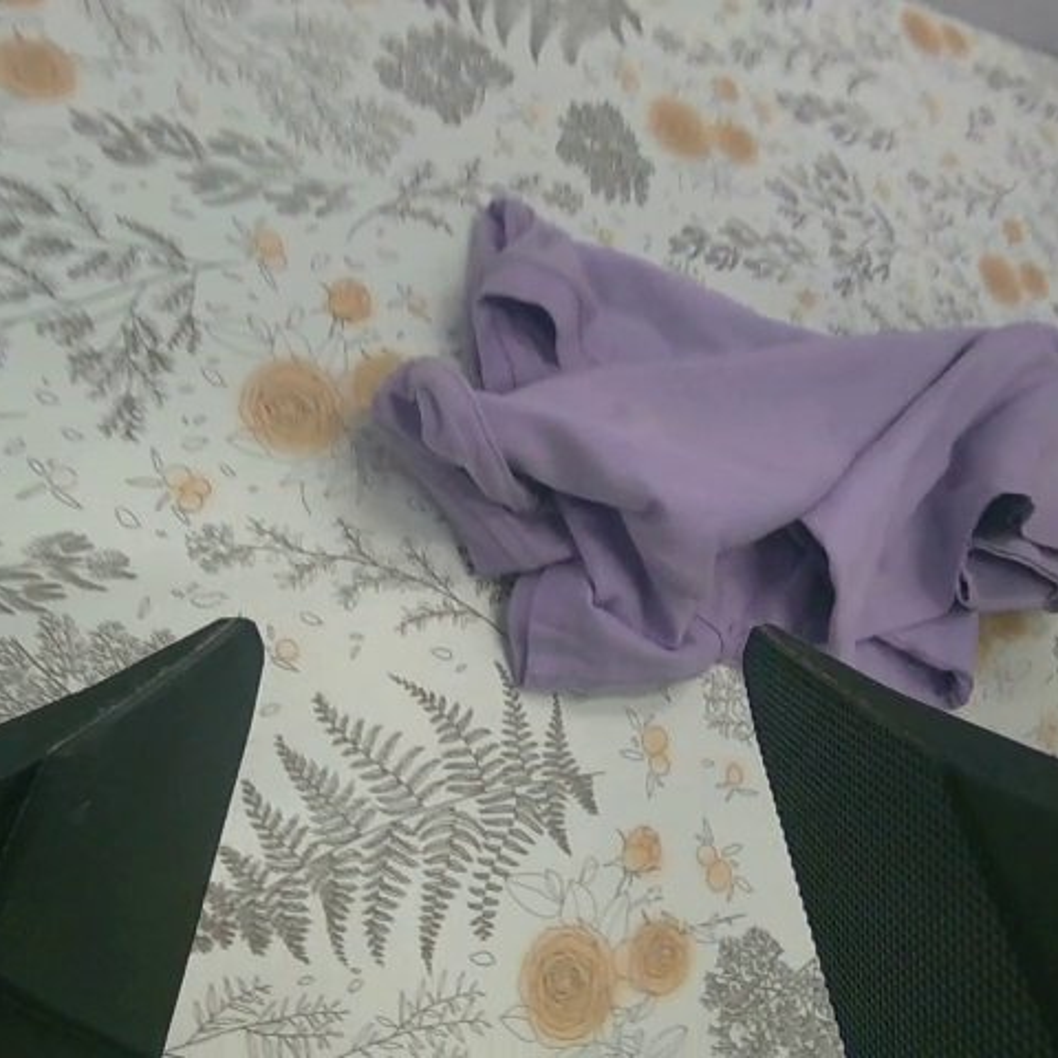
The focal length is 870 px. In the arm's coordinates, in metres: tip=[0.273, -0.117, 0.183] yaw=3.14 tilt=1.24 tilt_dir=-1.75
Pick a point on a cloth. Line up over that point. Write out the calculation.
Cloth: pixel (684, 468)
Where the gripper would land: (268, 731)
Offset right in the picture ≈ 0.128 m
Offset up in the picture ≈ 0.096 m
Picture right, in the arm's axes = (cos(yaw), sin(yaw)) = (cos(3.14), sin(3.14)) = (-1.000, 0.002)
Picture up, in the arm's axes = (-sin(yaw), cos(yaw)) = (-0.002, -1.000)
Move = offset right × picture right + offset up × picture up = 0.128 × (-1.000, 0.002) + 0.096 × (-0.002, -1.000) = (-0.128, -0.096) m
New position = tip + move = (0.273, -0.117) + (-0.128, -0.096) = (0.145, -0.213) m
Length of the move = √((-0.128)² + (-0.096)²) = 0.160 m
Already lined up (within 0.02 m)? 0.160 ≥ 0.02, so no
